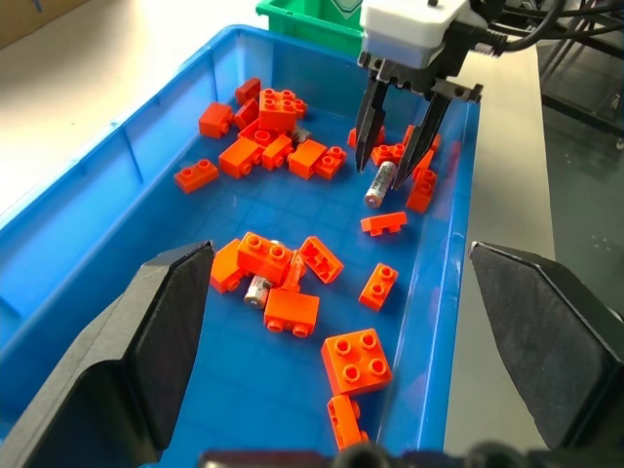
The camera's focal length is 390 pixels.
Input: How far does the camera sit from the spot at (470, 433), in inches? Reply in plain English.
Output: Looking through the camera, the spot at (470, 433) is about 8.1 in away.
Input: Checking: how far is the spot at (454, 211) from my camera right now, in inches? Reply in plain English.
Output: The spot at (454, 211) has a depth from the camera of 9.0 in.
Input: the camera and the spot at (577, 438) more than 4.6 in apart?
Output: no
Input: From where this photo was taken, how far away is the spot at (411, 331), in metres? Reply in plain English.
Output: The z-distance from the camera to the spot at (411, 331) is 0.218 m.
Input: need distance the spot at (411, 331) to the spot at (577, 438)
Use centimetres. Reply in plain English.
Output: The direct distance between the spot at (411, 331) and the spot at (577, 438) works out to 15.8 cm.
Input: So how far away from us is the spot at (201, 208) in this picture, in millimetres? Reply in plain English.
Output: The z-distance from the camera to the spot at (201, 208) is 275 mm.
